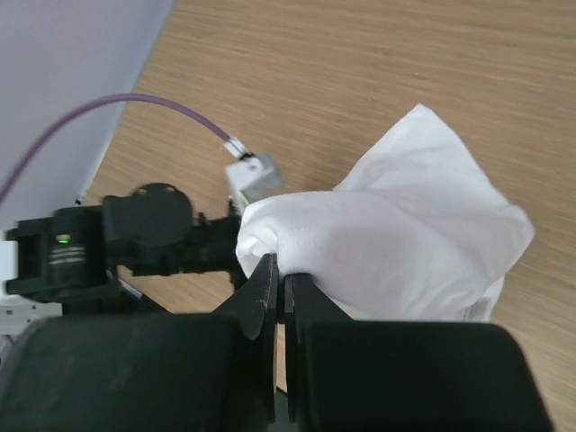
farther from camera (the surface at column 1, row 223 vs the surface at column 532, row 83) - the surface at column 1, row 223
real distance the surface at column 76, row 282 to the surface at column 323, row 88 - 456 mm
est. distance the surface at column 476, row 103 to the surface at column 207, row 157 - 443 mm
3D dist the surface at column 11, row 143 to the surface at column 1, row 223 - 170 mm
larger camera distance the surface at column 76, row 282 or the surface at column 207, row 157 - the surface at column 207, row 157
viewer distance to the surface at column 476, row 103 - 486 mm
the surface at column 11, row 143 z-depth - 678 mm
